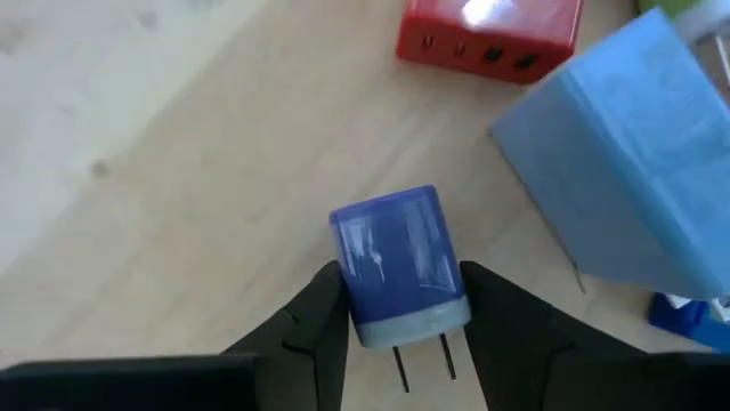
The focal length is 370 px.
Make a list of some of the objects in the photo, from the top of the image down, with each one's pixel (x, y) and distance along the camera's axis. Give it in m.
- red plastic block: [517, 41]; 0.095 m
- light blue box: [624, 151]; 0.072 m

